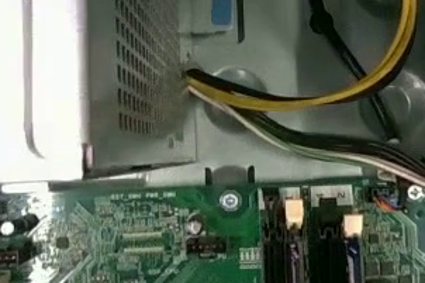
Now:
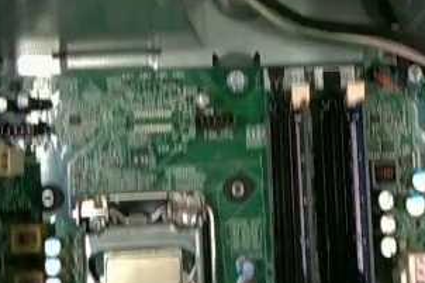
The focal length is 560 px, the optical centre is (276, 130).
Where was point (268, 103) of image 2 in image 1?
[262, 227]
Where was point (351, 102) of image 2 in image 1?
[348, 233]
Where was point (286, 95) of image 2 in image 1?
[280, 215]
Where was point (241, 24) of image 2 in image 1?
[234, 136]
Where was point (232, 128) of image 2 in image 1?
[225, 250]
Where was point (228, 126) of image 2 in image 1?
[221, 248]
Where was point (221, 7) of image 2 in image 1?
[214, 118]
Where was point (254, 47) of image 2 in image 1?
[248, 161]
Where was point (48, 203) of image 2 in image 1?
out of view
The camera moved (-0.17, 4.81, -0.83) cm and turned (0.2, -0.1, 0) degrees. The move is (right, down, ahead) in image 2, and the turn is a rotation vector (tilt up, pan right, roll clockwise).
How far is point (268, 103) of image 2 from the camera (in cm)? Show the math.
Match in image 1: (262, 227)
Lens distortion: small
Corrected for the turn = (262, 227) rotated by (-0.2, 0.1, 0) degrees = (263, 229)
Disparity in y = 229 - 103 = 126 px
Pixels from centre = 229 - 130 = 99 px
Depth = (focal length * move down - pixels from centre * move ahead) / disparity = (560 * 4.81 - 99 * (-0.83)) / 126 = (2693.6 - (-82.17)) / 126 = 2775.77 / 126 = 22.0 cm
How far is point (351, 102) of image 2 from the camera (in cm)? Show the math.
Match in image 1: (348, 233)
Lens distortion: small
Corrected for the turn = (348, 233) rotated by (-0.2, 0.1, 0) degrees = (349, 235)
Disparity in y = 235 - 102 = 133 px
Pixels from centre = 235 - 130 = 105 px
Depth = (focal length * move down - pixels from centre * move ahead) / disparity = (560 * 4.81 - 105 * (-0.83)) / 133 = (2693.6 - (-87.15)) / 133 = 2780.75 / 133 = 20.9 cm
